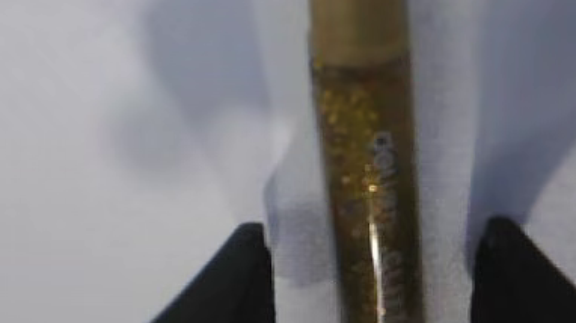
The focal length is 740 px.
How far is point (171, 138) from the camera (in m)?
0.121
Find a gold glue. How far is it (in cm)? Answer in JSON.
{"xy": [361, 24], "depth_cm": 9.3}
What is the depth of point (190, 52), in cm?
11.3
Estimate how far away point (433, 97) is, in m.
0.111
